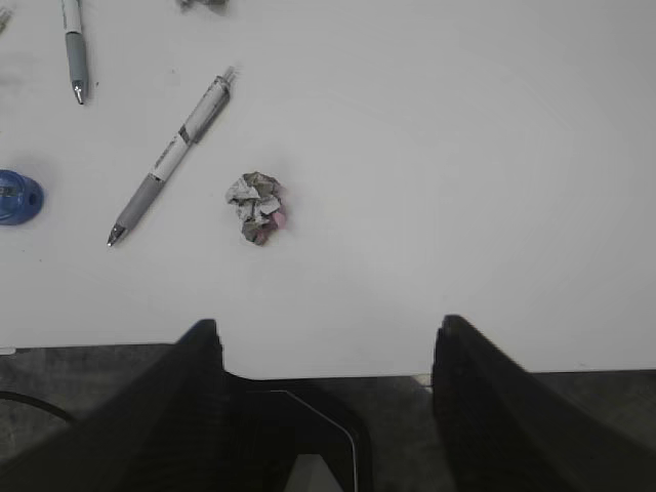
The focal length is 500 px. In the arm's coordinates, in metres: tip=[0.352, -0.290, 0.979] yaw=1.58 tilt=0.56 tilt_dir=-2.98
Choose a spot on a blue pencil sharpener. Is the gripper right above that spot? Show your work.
Blue pencil sharpener: pixel (22, 194)
Where the gripper would land: (349, 306)
Error right in the image ≈ -0.218 m
Error up in the image ≈ 0.077 m
Image right, in the arm's axes = (cos(yaw), sin(yaw)) = (cos(1.58), sin(1.58)) = (-0.009, 1.000)
Image up, in the arm's axes = (-sin(yaw), cos(yaw)) = (-1.000, -0.009)
Move = error right × image right + error up × image up = -0.218 × (-0.009, 1.000) + 0.077 × (-1.000, -0.009) = (-0.075, -0.219) m
Goal = tip + move = (0.352, -0.290) + (-0.075, -0.219) = (0.277, -0.509) m
Length of the move = √((-0.075)² + (-0.219)²) = 0.231 m
Lined up (within 0.02 m)? 0.231 ≥ 0.02, so no
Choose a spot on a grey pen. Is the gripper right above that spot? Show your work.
Grey pen: pixel (190, 133)
Where the gripper would land: (349, 306)
Error right in the image ≈ -0.108 m
Error up in the image ≈ 0.119 m
Image right, in the arm's axes = (cos(yaw), sin(yaw)) = (cos(1.58), sin(1.58)) = (-0.009, 1.000)
Image up, in the arm's axes = (-sin(yaw), cos(yaw)) = (-1.000, -0.009)
Move = error right × image right + error up × image up = -0.108 × (-0.009, 1.000) + 0.119 × (-1.000, -0.009) = (-0.118, -0.109) m
Goal = tip + move = (0.352, -0.290) + (-0.118, -0.109) = (0.234, -0.399) m
Length of the move = √((-0.118)² + (-0.109)²) = 0.161 m
Lined up (within 0.02 m)? 0.161 ≥ 0.02, so no
